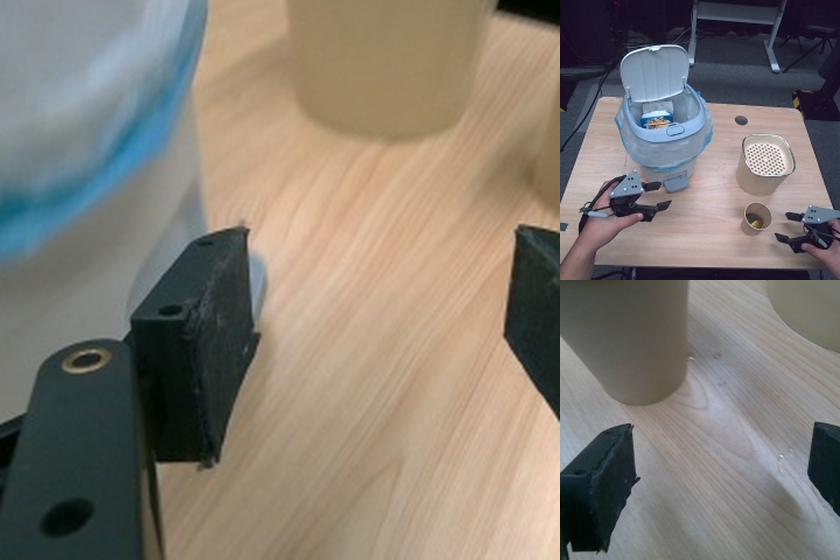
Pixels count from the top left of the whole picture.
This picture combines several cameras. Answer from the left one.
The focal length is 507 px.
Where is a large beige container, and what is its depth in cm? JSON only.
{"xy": [391, 59], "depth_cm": 30.8}
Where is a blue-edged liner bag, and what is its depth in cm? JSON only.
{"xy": [3, 129], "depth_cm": 8.6}
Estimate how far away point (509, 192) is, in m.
0.329
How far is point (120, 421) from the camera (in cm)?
6.1
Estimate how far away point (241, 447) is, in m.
0.201
